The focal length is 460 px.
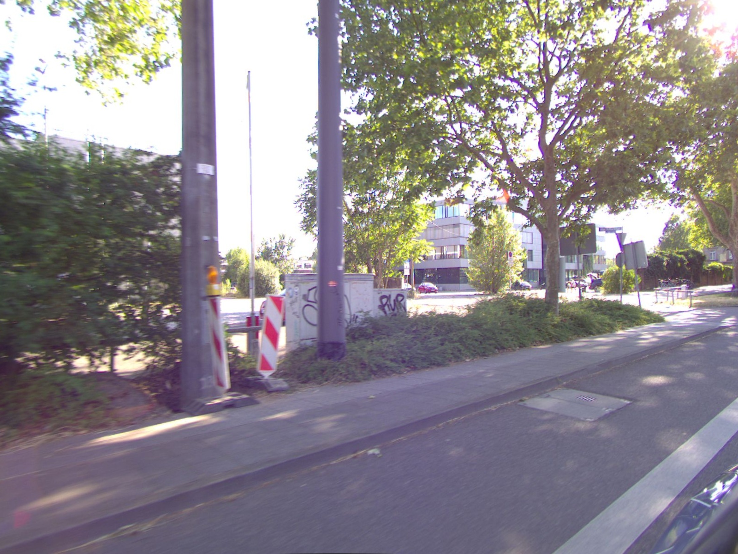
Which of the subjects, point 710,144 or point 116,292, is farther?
point 710,144

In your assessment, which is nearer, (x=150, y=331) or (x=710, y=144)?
(x=150, y=331)

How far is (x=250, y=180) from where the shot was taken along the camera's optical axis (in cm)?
870

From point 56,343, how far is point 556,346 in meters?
8.77

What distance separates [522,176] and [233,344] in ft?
30.6

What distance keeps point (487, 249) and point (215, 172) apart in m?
48.5

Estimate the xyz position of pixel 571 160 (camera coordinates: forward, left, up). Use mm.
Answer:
(12456, -5322, 2968)

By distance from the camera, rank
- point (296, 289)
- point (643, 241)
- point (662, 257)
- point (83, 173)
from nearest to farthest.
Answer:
point (83, 173) < point (296, 289) < point (643, 241) < point (662, 257)

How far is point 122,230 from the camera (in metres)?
5.63

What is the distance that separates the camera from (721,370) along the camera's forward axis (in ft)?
24.8

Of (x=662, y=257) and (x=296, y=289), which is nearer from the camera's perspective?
(x=296, y=289)

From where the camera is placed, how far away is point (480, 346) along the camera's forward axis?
8874 millimetres

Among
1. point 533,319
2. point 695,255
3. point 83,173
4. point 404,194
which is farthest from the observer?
point 695,255

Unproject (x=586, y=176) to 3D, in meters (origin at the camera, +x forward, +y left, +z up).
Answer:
(14.21, -6.52, 2.91)

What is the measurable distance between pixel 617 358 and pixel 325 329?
4.96 m

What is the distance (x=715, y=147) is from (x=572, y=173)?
16279 millimetres

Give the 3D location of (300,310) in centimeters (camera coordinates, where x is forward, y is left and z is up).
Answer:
(861, 132, -60)

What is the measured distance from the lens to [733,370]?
24.7ft

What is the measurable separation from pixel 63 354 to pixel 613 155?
37.1 ft

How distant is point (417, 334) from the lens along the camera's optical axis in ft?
28.6

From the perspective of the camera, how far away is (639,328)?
13.0m

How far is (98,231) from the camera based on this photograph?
17.9ft

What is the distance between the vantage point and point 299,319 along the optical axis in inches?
339
